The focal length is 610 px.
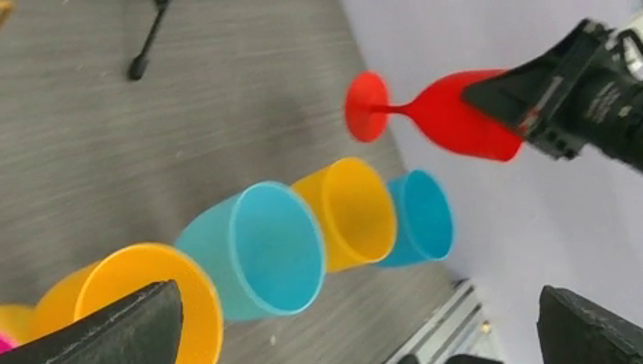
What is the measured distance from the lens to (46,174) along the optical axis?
1.543ft

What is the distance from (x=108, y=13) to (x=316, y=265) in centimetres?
30.9

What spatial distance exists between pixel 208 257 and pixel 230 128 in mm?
277

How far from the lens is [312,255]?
1.378 ft

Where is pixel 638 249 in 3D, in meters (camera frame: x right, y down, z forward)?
(0.405, 0.086, 0.748)

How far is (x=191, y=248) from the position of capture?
0.39 meters

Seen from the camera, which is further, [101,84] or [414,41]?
[414,41]

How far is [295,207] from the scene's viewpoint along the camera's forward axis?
0.42m

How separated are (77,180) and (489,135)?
338 millimetres

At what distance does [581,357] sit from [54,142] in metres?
0.45

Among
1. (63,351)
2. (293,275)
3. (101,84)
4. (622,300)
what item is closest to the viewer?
(63,351)

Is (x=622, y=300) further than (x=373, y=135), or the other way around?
(x=622, y=300)

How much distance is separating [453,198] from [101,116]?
520 mm

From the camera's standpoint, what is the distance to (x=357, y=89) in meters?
0.64

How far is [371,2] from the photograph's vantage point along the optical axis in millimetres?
878

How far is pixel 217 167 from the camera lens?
60.0cm

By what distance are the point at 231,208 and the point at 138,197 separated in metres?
0.18

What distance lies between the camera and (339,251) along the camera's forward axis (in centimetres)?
45.1

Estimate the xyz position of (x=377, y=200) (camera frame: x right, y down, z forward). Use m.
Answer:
(0.047, 0.015, 0.503)

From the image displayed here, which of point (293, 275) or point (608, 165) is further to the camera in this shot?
point (608, 165)

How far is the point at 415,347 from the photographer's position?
75.3 centimetres

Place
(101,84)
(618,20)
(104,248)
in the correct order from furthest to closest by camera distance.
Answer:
(618,20), (101,84), (104,248)

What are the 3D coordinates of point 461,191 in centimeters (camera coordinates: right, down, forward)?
(20.1, 1.4, 86.8)
